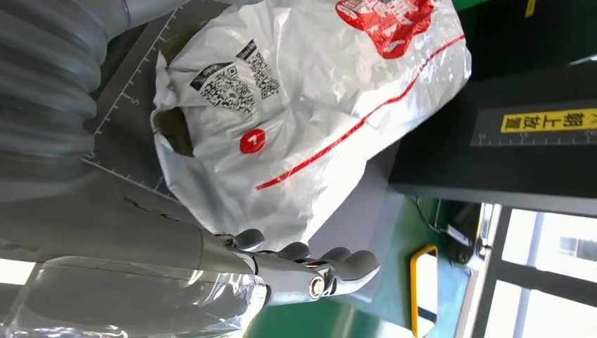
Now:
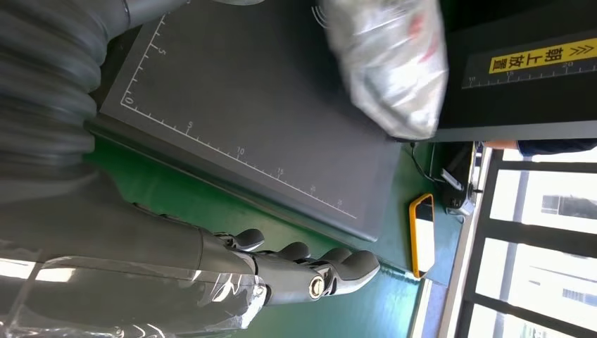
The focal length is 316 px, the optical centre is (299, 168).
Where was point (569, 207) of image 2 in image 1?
[588, 254]
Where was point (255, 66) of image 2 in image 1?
hidden
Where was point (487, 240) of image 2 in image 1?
[498, 285]
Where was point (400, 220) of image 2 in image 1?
[399, 274]
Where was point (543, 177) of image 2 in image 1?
[561, 219]
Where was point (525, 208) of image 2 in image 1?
[540, 249]
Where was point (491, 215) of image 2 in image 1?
[503, 257]
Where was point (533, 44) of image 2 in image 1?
[550, 104]
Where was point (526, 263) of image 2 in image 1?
[541, 312]
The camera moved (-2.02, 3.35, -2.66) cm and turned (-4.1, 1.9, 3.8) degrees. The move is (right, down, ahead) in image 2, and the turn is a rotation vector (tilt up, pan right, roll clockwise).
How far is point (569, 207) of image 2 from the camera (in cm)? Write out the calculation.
Same point in image 1: (588, 254)
Lens distortion: small
Without the rotation = (588, 254) rotated by (4.1, -1.9, -3.8) degrees = (569, 210)
Shift in y = 210 − 207 = 3 px, too small to triangulate
Depth ≈ 277.0 cm
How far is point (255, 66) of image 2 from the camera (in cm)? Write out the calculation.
Same point in image 1: hidden, so can't triangulate
Depth ≈ 28.1 cm
